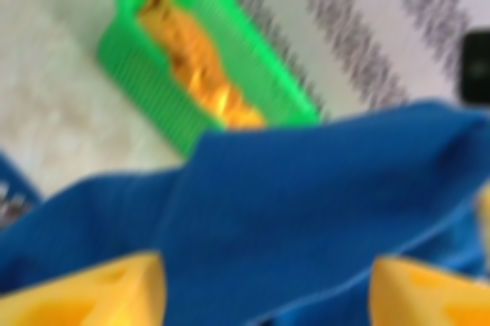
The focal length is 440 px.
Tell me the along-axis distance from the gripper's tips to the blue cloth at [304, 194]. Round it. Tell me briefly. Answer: 4 cm.
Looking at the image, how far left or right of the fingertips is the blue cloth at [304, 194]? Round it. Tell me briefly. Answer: It comes to 1 cm to the right.
